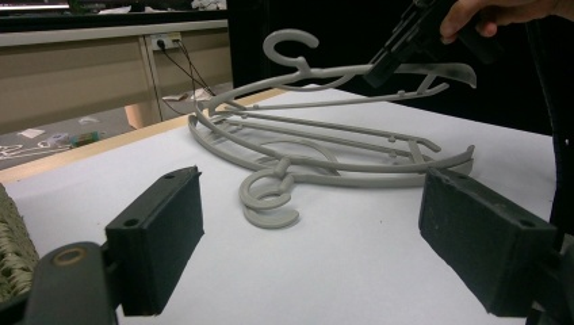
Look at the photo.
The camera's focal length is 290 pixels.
**Question:** Estimate, in the real 3D scene, the distance from the spot at pixel (x=178, y=31) to the spot at pixel (x=417, y=256).
**Answer:** About 1.675 metres apart.

**Question:** Is the camera more than 0.13 metres away from the spot at pixel (x=489, y=275)?
**Answer:** no

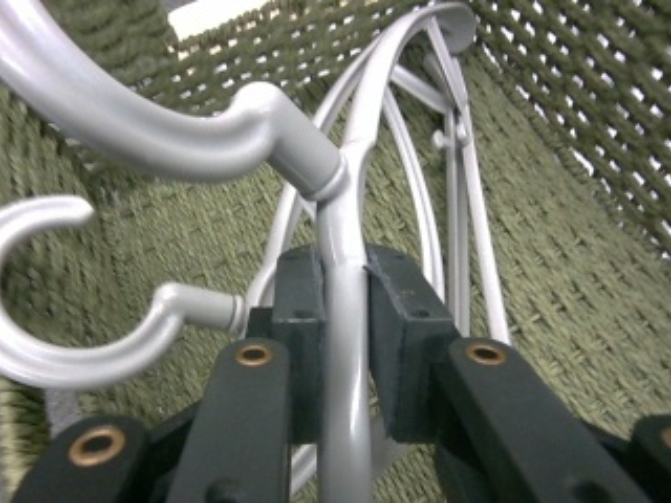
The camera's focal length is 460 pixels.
**Question:** Estimate, in the real 3D scene, the distance from the spot at pixel (x=214, y=237) to the spot at pixel (x=456, y=68).
**Answer:** About 0.160 metres apart.

**Question:** Is the camera more than 0.062 metres away from the spot at pixel (x=388, y=374)?
**Answer:** yes

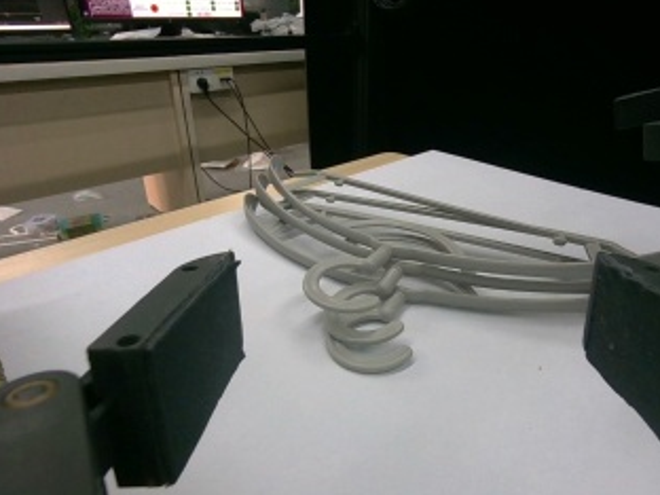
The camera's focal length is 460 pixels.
**Question:** Estimate, in the real 3D scene, the distance from the spot at pixel (x=92, y=138) to the spot at pixel (x=449, y=214).
**Answer:** About 1.430 metres apart.

**Question:** Is the camera more than 0.2 metres away from the spot at pixel (x=263, y=434)?
**Answer:** yes

